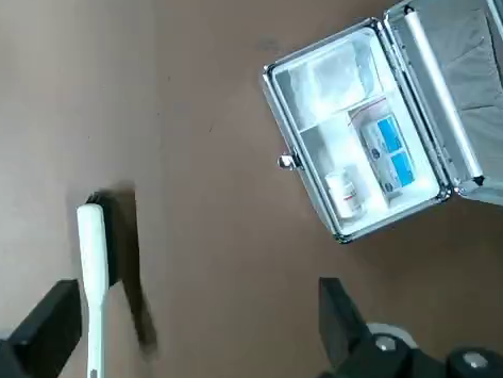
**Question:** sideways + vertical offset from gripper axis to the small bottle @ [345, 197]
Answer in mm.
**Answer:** 161 mm to the right; 65 mm down.

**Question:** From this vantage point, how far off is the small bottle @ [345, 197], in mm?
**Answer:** Approx. 530 mm.

